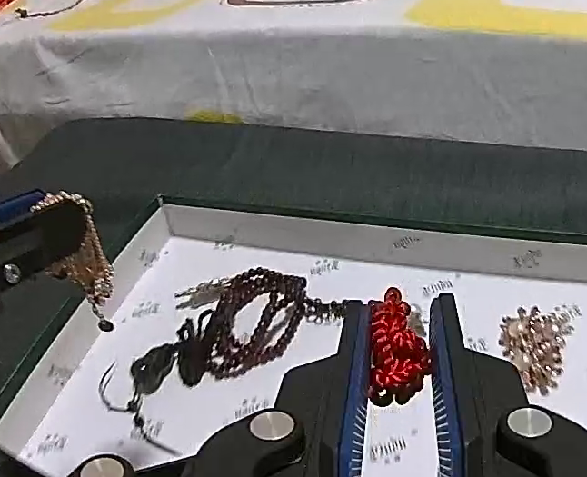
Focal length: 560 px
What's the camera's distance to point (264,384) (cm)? 29.1 centimeters.
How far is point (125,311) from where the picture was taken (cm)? 35.1 centimeters.
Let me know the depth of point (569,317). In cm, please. 27.9 centimeters.
